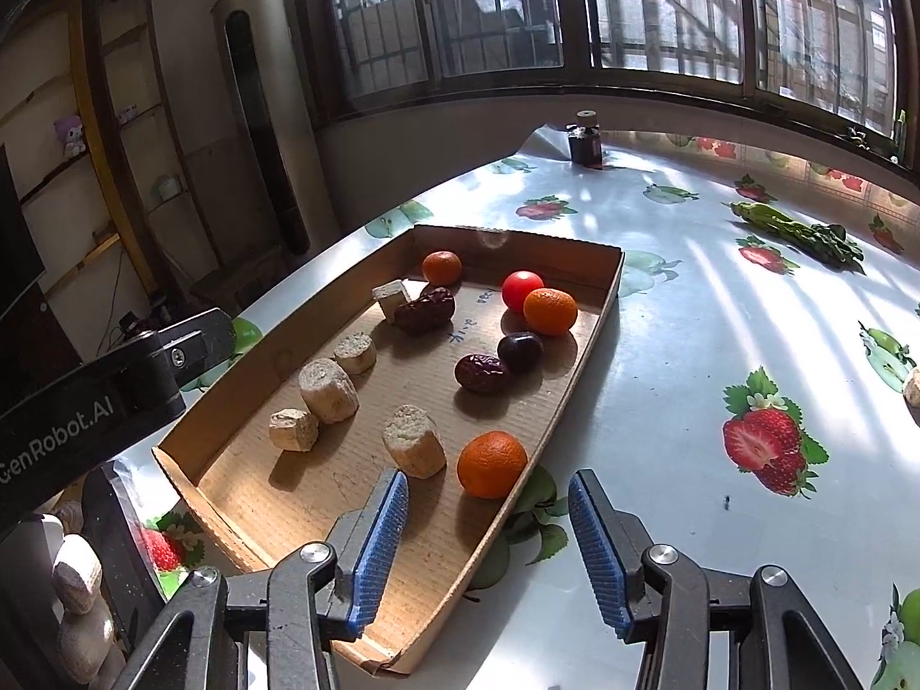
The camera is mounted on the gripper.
Of the statements the beige chunk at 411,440 is nearer or the red tomato at 517,283 is nearer, regarding closeness to the lens, which one is an error?
Answer: the red tomato is nearer
Suppose someone insists the red tomato at 517,283 is not farther from the camera than the beige chunk. Are they wrong or right?
Answer: wrong
